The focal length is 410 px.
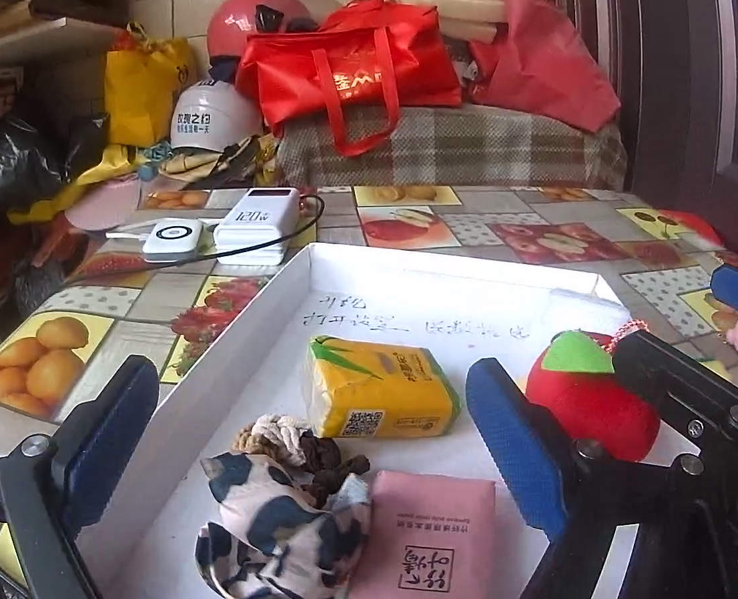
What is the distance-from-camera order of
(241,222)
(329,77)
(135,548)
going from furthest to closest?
(329,77) → (241,222) → (135,548)

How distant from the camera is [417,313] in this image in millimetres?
316

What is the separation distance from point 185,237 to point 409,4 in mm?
671

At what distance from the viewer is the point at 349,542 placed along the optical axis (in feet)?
0.364

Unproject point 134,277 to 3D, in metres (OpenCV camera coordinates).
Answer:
(-0.221, -0.017, 0.344)

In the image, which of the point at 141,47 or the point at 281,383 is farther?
the point at 141,47

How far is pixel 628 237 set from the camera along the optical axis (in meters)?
0.478

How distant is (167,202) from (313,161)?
28.8cm

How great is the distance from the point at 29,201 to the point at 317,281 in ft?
2.621

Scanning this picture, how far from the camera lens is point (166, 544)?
138 millimetres

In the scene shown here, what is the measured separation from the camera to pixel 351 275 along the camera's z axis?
334 mm

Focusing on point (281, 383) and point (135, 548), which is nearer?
point (135, 548)

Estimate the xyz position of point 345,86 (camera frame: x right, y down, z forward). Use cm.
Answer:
(-3.3, -36.4, 63.8)

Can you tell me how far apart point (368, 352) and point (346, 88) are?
1.896ft

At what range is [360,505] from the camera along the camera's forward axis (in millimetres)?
117

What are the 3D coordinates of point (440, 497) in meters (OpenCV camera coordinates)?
(0.029, 0.077, 0.144)

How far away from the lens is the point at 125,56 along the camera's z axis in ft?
1.967

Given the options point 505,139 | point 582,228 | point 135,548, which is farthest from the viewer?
point 505,139

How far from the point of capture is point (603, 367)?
135 mm

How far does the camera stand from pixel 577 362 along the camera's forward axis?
0.451 ft

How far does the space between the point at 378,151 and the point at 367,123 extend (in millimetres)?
57

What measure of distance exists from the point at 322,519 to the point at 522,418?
67mm

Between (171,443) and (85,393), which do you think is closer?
(171,443)
